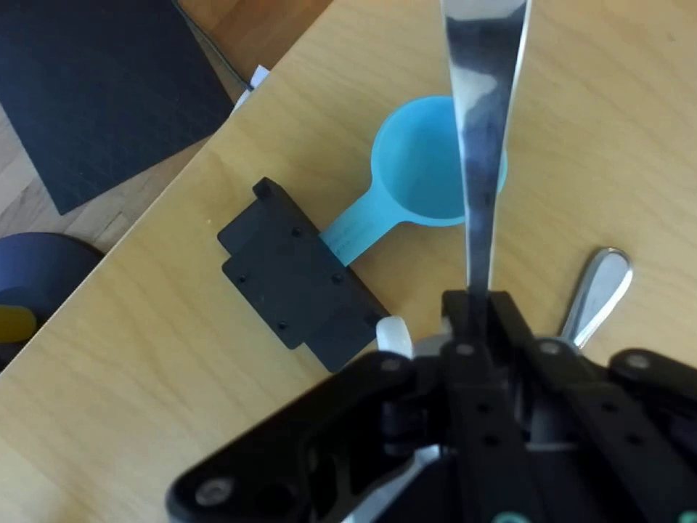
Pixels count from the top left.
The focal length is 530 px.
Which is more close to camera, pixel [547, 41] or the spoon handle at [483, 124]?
the spoon handle at [483, 124]
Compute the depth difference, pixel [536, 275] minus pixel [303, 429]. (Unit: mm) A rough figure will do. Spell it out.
two hundred eight millimetres
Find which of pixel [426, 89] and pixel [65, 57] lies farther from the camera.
pixel [65, 57]
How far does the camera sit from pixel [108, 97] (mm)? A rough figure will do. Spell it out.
one thousand one hundred twenty-eight millimetres
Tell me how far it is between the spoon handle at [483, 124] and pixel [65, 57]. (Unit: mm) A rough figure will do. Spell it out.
one thousand two hundred nineteen millimetres
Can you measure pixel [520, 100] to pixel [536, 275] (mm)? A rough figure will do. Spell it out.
one hundred seven millimetres
